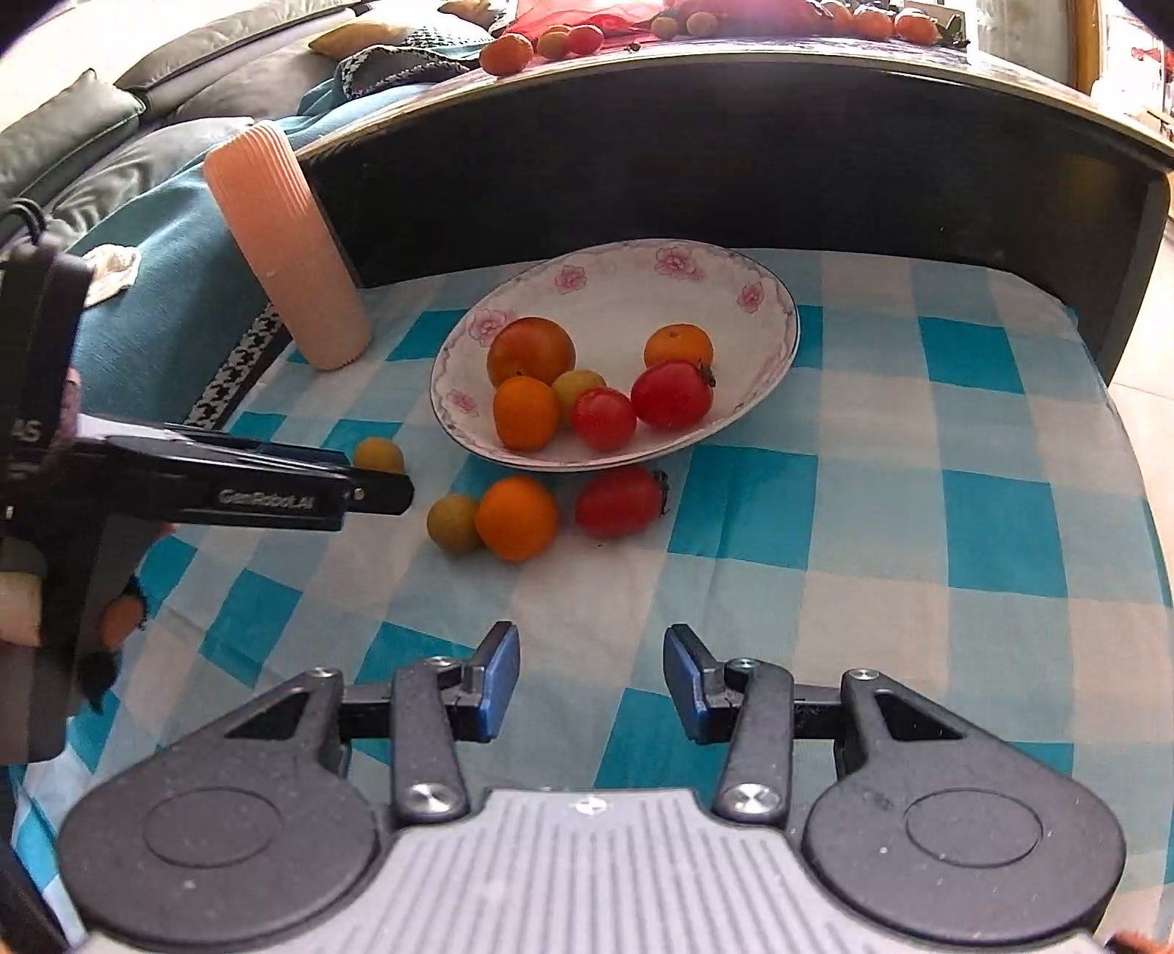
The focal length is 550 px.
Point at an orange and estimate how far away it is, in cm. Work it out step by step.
Pixel: (515, 521)
Edge pixels: (490, 549), (544, 487)
Apparent span = √((544 - 490)² + (549 - 487)²) = 82 px
Physical span ≈ 3.3 cm
Depth = focal length × physical span / apparent span = 550 × 3.3 / 82 = 22.1 cm
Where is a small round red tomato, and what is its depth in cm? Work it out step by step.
Pixel: (601, 415)
Edge pixels: (580, 395), (629, 439)
Apparent span = √((629 - 580)² + (439 - 395)²) = 66 px
Physical span ≈ 2.8 cm
Depth = focal length × physical span / apparent span = 550 × 2.8 / 66 = 23.3 cm
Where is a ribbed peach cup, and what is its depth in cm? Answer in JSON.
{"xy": [254, 177], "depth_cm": 23.9}
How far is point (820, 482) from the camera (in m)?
0.215
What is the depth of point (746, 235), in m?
0.310
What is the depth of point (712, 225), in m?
0.312
